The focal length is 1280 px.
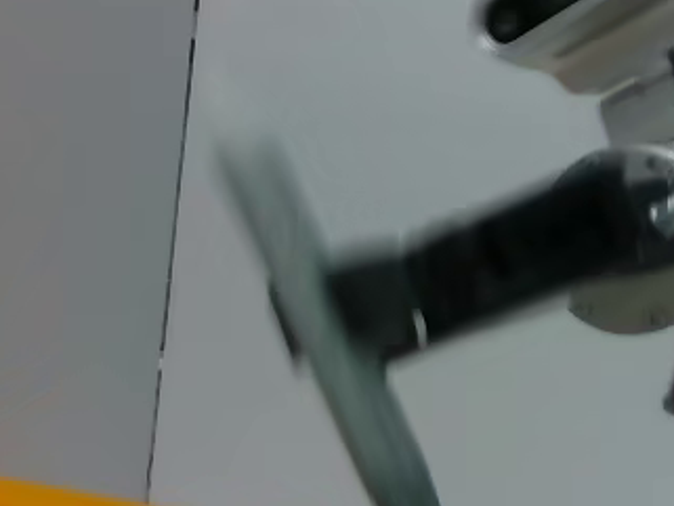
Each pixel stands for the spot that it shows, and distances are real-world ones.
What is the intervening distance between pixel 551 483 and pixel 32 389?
1.108ft

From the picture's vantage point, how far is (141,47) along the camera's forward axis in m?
0.861

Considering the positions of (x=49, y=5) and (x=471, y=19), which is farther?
(x=471, y=19)

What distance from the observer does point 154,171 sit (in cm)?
89.0

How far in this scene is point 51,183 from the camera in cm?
77.1

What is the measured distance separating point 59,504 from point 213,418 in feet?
1.154

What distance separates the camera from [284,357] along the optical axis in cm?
89.4

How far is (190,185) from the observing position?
923mm

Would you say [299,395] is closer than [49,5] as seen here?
No

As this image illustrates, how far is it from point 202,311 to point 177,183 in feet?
0.309

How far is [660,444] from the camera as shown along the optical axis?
0.816m

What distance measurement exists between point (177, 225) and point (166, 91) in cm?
9.7

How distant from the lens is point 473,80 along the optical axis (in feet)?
2.838

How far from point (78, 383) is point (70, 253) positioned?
0.285ft

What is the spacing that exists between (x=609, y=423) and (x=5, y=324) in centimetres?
38.5

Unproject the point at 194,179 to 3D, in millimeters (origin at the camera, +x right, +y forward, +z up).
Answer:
(-103, 923, 53)

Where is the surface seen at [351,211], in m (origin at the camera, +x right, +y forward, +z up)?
(0.010, 0.885, 0.029)

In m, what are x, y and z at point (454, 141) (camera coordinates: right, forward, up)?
(0.079, 0.866, 0.075)

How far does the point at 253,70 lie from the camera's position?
914 mm

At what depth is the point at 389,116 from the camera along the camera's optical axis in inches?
34.70

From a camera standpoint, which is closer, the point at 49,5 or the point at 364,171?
the point at 49,5
